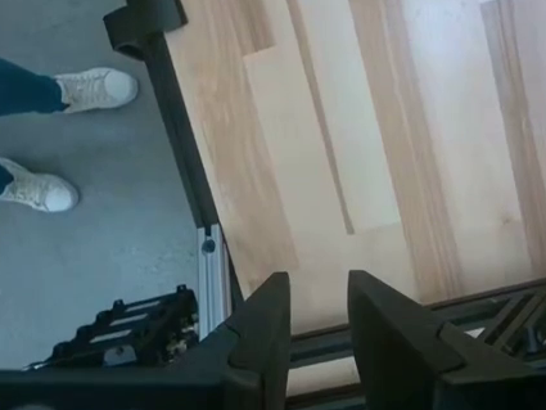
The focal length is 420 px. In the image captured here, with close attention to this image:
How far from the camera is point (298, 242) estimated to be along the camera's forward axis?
0.348m

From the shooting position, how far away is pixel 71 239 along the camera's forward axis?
136.2 centimetres

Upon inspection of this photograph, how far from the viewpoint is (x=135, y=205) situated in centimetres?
131.7

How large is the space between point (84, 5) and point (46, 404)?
4.760 ft

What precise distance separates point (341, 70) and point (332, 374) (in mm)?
252

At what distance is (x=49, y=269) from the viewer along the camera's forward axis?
1.387m

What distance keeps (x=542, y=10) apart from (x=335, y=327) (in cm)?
29.0

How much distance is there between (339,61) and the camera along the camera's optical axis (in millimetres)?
321

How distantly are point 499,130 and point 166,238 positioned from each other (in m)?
1.139

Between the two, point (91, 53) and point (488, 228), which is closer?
point (488, 228)

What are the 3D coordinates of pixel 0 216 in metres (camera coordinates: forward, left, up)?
(1.377, 0.897, -0.039)

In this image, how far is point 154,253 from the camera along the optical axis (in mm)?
1333

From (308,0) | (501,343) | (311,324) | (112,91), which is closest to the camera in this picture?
(501,343)

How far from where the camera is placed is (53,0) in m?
1.248

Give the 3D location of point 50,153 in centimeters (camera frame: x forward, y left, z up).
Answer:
(132.4, 70.1, 16.2)

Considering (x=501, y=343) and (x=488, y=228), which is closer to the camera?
(x=501, y=343)

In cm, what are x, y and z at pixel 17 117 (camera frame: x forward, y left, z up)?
(131.8, 80.3, 27.4)

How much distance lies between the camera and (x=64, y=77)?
121.2 cm

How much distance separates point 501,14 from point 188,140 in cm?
25.6

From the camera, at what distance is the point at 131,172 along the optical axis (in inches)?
51.31

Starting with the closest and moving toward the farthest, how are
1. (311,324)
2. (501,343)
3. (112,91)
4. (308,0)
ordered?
1. (501,343)
2. (308,0)
3. (311,324)
4. (112,91)

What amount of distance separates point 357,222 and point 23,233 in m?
1.369

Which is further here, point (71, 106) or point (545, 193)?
point (71, 106)
